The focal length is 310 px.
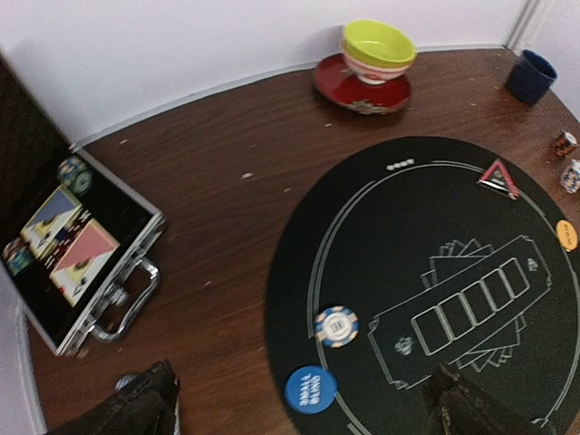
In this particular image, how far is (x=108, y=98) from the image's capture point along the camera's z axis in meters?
0.388

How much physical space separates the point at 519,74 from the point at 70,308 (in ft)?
2.653

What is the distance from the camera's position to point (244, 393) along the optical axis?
0.269 meters

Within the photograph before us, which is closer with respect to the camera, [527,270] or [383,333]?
[383,333]

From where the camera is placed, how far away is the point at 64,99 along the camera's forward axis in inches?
13.69

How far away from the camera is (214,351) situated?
0.287 m

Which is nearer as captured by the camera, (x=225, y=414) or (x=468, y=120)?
(x=225, y=414)

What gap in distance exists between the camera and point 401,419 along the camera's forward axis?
25.5cm

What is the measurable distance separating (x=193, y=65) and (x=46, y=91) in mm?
238

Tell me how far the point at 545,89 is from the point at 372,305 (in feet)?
1.792

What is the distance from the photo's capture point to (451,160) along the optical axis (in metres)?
0.390

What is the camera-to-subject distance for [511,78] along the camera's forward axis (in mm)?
460

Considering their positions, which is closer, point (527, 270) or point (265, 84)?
point (527, 270)

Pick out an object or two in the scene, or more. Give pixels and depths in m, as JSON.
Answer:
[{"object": "yellow-green bowl", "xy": [378, 45], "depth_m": 0.435}, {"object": "dark blue mug", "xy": [530, 75], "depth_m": 0.411}, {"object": "red saucer", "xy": [349, 91], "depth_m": 0.439}, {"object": "open metal case", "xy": [85, 273], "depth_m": 0.290}]

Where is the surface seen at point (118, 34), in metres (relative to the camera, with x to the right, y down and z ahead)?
(-0.246, -0.263, 0.311)

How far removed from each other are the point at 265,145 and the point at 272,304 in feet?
0.690

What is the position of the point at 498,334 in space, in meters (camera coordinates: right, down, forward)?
(0.236, 0.127, 0.288)

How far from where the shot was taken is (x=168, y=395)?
3.41 inches
